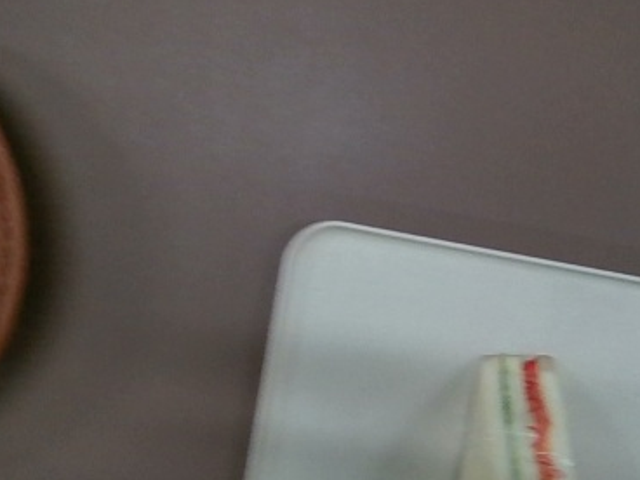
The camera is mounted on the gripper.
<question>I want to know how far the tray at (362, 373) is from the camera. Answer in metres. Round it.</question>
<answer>0.46</answer>
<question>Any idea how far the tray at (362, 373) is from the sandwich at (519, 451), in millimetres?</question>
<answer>114</answer>
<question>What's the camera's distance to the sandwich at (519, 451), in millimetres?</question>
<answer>420</answer>
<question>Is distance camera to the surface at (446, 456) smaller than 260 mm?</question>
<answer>No</answer>
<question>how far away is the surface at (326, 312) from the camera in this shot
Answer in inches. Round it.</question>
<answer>18</answer>
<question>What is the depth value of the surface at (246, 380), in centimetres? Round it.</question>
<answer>46</answer>
